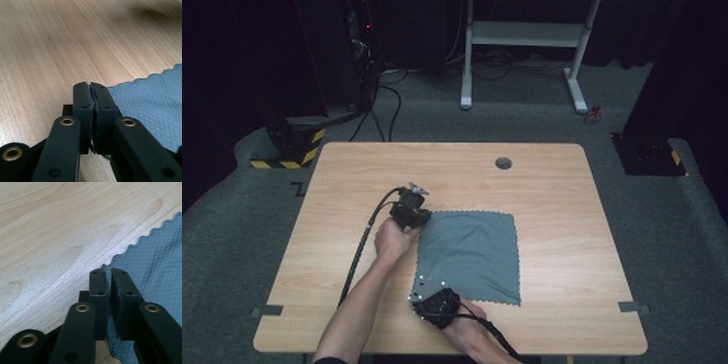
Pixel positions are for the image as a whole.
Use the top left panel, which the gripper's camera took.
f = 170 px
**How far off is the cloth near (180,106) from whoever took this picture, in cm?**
13.0

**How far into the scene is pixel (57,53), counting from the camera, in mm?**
131

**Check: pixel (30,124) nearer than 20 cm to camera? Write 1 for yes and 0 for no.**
1

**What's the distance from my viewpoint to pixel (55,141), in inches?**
2.3

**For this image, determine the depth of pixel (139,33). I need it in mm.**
160

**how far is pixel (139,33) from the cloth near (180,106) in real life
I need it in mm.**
75

